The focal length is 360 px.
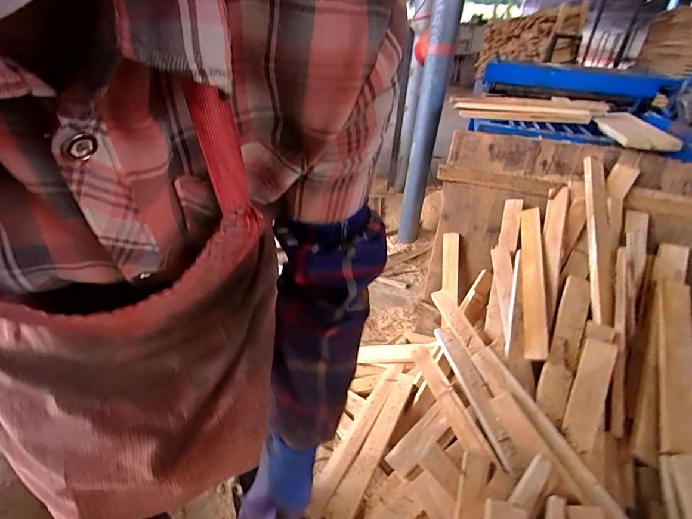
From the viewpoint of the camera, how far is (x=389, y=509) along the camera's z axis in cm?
85.6

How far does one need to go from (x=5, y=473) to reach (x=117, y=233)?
115.0cm

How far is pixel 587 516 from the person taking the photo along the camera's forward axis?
70.9 cm

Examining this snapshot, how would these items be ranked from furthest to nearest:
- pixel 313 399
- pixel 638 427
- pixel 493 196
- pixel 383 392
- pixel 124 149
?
pixel 493 196
pixel 383 392
pixel 638 427
pixel 313 399
pixel 124 149

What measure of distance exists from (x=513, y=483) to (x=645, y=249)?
863mm

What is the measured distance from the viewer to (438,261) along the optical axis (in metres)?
1.368

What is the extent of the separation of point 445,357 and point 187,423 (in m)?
0.759

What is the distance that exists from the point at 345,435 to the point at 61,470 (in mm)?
730

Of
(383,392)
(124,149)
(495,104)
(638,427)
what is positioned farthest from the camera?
(495,104)

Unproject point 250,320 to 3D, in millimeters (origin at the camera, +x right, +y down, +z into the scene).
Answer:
(-144, 91, 535)

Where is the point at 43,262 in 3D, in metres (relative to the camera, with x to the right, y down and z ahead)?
(-0.184, 0.002, 0.216)

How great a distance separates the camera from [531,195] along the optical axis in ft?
3.945

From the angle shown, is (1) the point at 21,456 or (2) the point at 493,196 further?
(2) the point at 493,196

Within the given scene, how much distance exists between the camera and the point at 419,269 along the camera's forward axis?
1.936m

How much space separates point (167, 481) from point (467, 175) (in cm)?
119.0

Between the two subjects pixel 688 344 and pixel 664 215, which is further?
pixel 664 215

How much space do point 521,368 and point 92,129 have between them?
3.405 ft

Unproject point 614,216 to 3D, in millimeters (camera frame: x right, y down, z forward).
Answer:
(863, -137, 1144)

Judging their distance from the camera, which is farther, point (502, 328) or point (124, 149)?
point (502, 328)

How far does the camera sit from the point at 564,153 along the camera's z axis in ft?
3.877

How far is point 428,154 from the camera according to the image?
1971 mm

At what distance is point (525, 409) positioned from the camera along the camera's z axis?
0.850 m

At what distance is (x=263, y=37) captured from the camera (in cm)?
18.0
